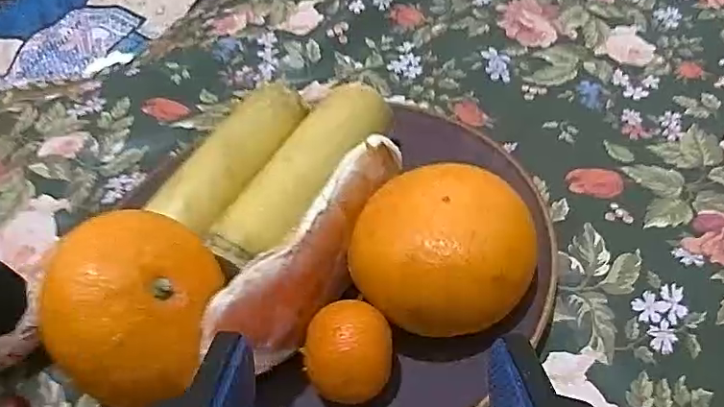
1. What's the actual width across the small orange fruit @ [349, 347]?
It's about 0.028 m across.
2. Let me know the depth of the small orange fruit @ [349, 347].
The camera is 0.178 m from the small orange fruit @ [349, 347].
